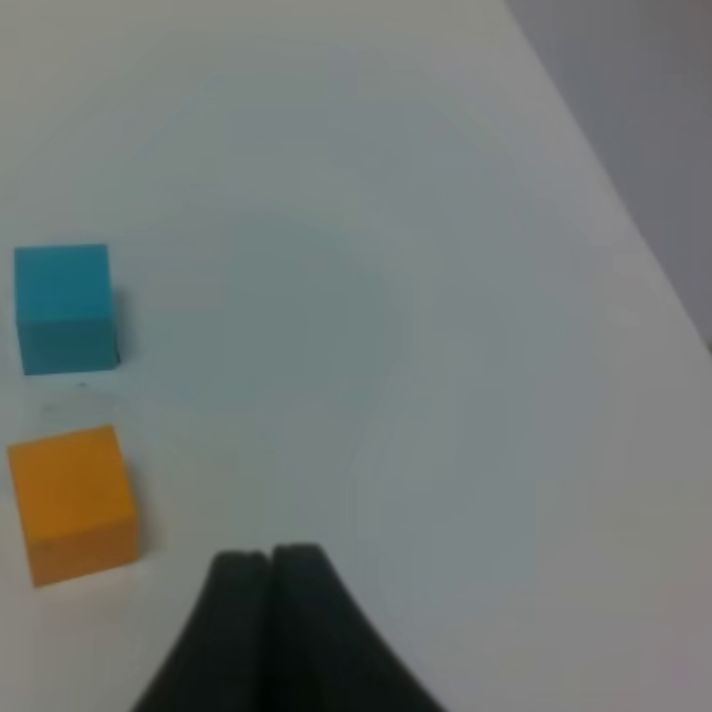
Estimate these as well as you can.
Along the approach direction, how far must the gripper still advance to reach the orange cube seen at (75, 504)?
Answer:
around 20.8 centimetres
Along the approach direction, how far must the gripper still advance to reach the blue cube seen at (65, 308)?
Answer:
around 29.0 centimetres
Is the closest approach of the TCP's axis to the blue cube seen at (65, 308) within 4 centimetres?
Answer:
no
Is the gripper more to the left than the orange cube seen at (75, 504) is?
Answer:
no
